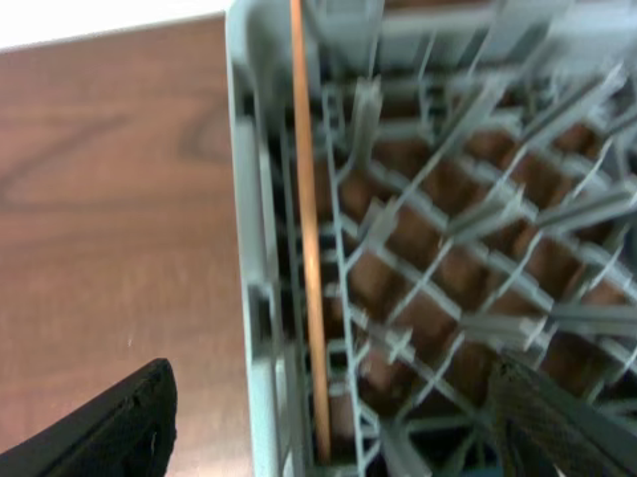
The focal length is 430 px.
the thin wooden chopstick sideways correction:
Left by 0.5 inches.
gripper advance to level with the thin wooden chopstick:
5.6 inches.
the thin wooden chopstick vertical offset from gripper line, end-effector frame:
Up by 2.9 inches.
